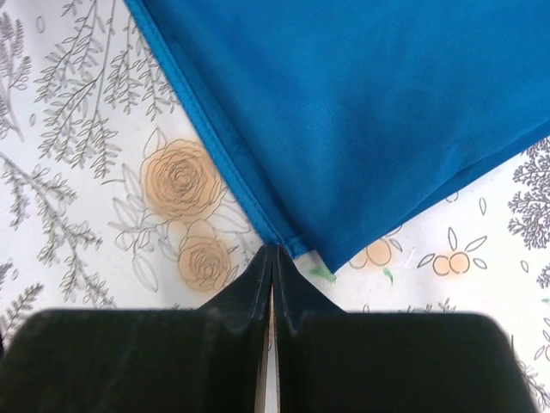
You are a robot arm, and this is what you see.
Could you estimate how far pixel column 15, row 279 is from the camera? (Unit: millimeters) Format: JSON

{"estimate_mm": 172}

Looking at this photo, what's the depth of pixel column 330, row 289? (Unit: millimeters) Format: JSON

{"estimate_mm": 159}

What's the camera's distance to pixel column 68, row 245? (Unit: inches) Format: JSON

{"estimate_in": 6.7}

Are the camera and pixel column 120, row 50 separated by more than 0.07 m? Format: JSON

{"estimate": true}

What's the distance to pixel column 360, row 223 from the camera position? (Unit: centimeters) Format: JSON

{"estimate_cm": 14.6}

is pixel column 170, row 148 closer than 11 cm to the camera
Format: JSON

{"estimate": false}

